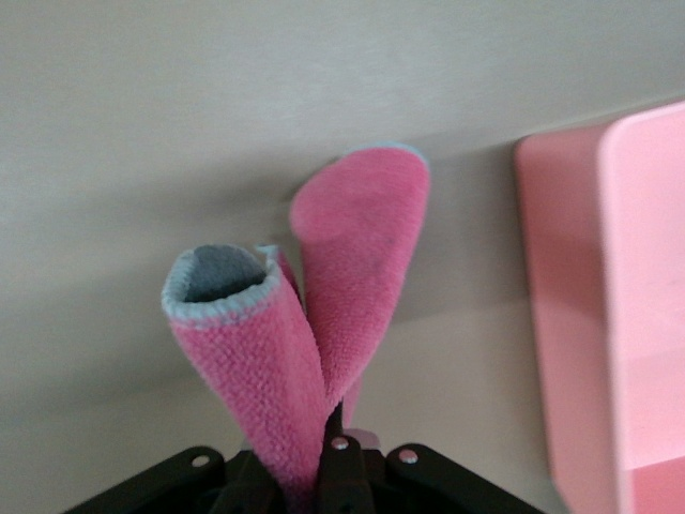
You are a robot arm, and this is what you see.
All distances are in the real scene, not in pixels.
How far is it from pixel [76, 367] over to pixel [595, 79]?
The distance is about 15.9 inches.
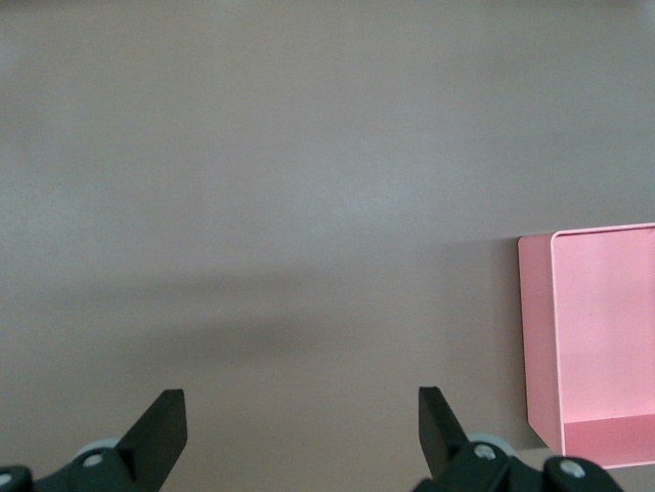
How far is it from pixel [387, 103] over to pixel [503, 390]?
The distance is about 18.5 inches.
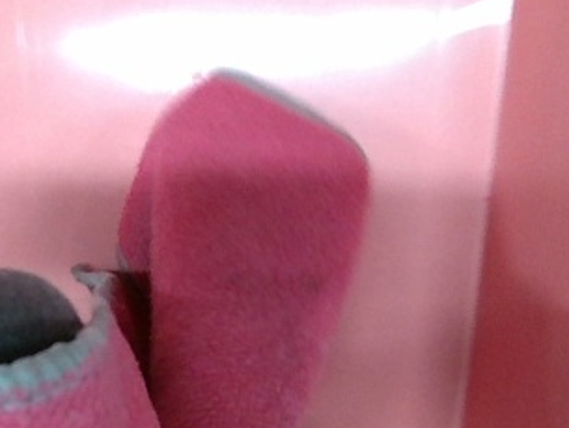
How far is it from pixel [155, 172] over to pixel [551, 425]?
The distance is about 5.2 inches.
